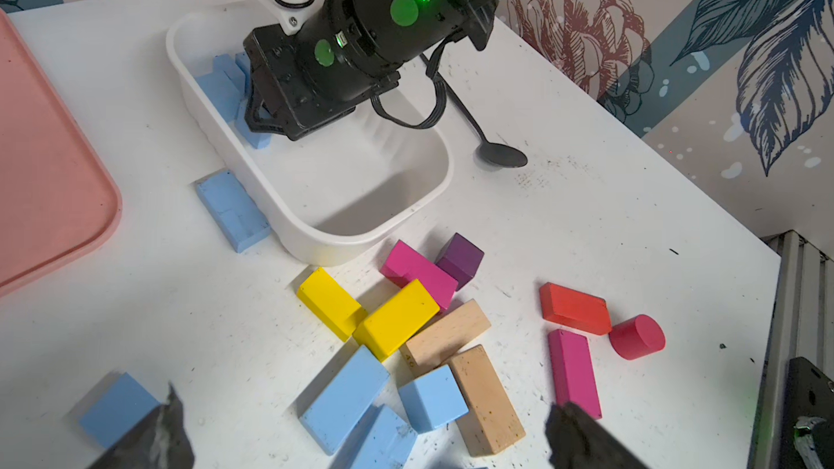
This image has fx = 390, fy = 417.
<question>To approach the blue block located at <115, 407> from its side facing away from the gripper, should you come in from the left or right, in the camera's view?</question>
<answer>left</answer>
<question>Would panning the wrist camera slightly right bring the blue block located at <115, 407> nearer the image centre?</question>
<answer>no</answer>
